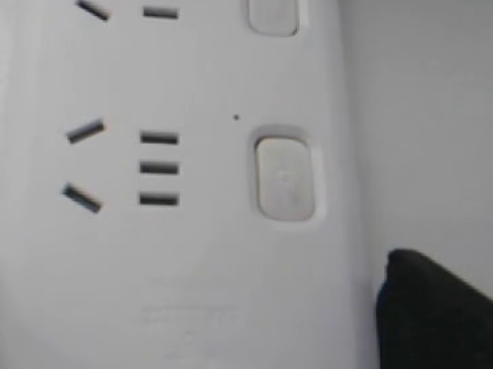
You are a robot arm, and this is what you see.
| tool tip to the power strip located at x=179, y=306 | 14 millimeters |
